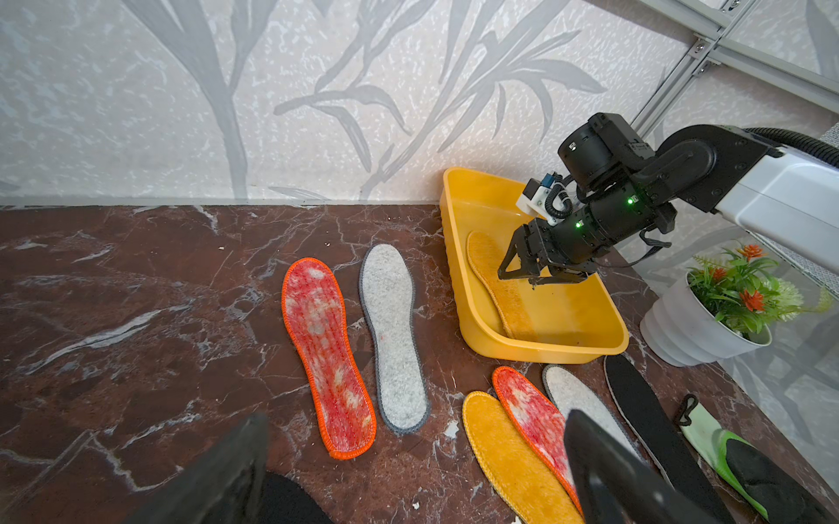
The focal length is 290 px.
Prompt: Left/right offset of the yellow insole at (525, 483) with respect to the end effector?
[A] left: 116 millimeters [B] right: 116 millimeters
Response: [B] right: 116 millimeters

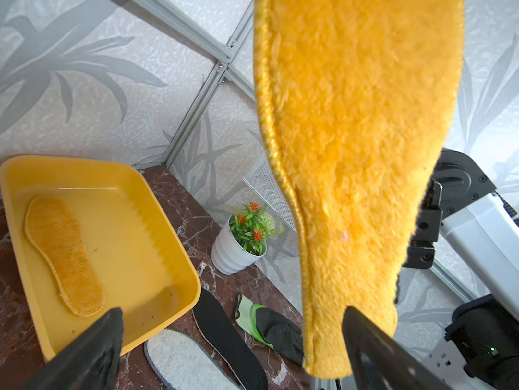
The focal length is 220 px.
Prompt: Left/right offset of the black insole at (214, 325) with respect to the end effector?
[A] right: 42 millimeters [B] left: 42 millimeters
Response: [B] left: 42 millimeters

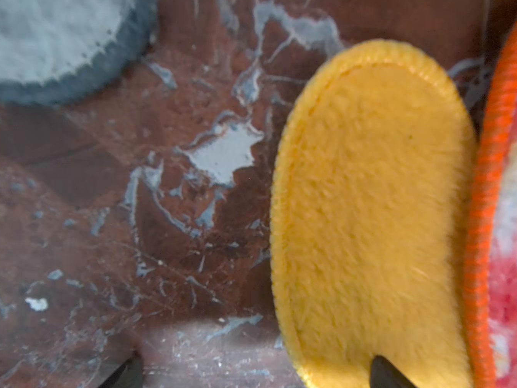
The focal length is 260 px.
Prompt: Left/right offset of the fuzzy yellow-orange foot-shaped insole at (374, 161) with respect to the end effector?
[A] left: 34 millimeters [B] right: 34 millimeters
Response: [B] right: 34 millimeters

